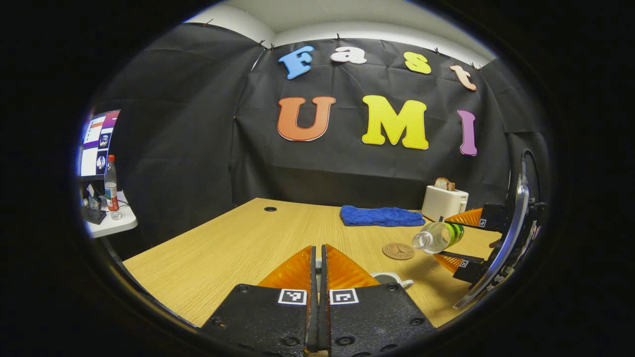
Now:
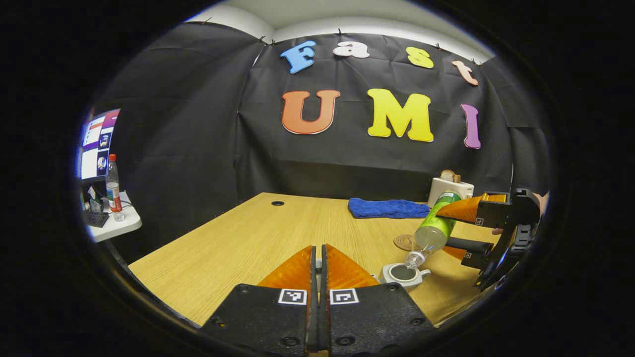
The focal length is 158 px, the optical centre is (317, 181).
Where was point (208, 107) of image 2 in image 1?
[205, 111]
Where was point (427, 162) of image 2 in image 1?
[421, 170]
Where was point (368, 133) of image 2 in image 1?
[362, 140]
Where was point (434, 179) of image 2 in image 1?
[428, 187]
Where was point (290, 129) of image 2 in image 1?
[285, 135]
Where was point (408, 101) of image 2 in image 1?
[403, 108]
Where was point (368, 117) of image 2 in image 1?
[363, 124]
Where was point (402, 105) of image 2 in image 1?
[397, 112]
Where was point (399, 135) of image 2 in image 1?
[393, 142]
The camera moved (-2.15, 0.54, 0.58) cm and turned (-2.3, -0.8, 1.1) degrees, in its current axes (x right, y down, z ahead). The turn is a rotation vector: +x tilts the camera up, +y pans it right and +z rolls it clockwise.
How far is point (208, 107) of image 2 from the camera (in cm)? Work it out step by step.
Match in image 1: (205, 111)
Lens distortion: too large to triangulate
Depth ~ 58.2 cm
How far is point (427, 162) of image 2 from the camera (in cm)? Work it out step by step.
Match in image 1: (421, 170)
Lens distortion: too large to triangulate
Depth ~ 63.3 cm
